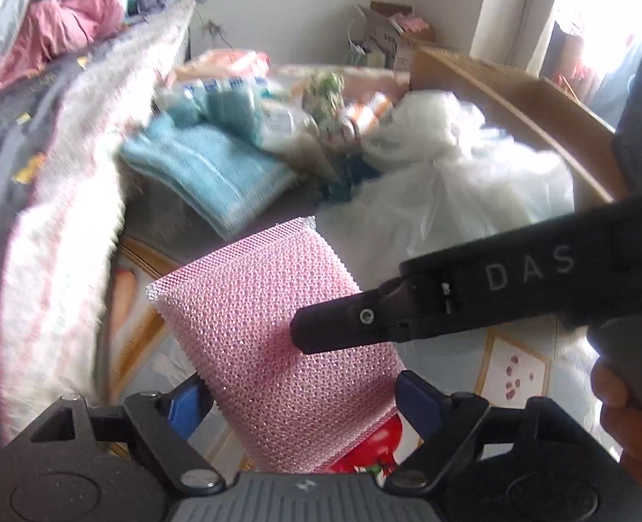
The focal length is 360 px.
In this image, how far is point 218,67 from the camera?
0.456 metres

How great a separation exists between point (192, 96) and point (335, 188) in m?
0.167

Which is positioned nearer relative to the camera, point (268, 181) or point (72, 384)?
point (72, 384)

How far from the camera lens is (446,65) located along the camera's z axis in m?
0.373

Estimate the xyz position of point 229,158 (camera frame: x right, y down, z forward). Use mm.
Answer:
(-74, -85, 279)

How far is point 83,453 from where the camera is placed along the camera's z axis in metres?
0.053

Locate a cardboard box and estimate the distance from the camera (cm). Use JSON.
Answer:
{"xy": [392, 39], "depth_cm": 163.1}

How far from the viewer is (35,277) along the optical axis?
0.167 metres

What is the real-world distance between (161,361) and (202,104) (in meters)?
0.233

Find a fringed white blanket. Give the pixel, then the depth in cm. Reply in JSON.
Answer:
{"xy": [64, 263], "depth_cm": 17.9}

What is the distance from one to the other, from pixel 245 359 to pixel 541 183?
0.227m

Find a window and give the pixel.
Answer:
[611, 39]

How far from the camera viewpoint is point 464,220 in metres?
0.223

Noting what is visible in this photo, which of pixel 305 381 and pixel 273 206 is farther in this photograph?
pixel 273 206

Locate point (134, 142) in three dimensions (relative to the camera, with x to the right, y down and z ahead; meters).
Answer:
(-0.164, -0.109, 0.275)

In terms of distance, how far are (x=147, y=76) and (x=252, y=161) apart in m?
0.323

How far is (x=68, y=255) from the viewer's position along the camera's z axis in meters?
0.184

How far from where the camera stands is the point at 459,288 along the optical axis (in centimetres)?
7.6

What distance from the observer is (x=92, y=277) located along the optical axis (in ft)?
0.612

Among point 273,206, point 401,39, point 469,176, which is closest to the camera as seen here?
point 469,176
